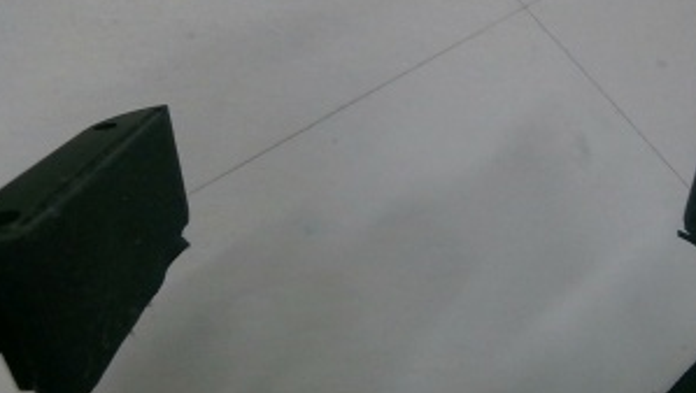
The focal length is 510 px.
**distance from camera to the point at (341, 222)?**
That's 13.3 centimeters.

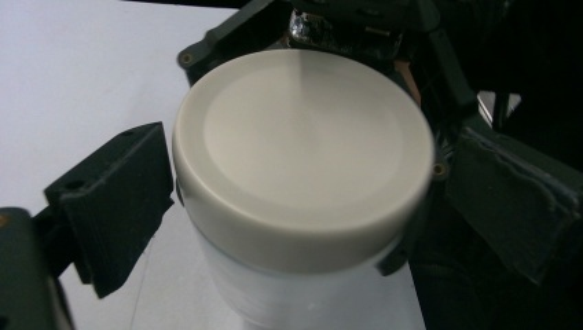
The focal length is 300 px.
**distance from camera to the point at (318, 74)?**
That's 9.5 centimeters.

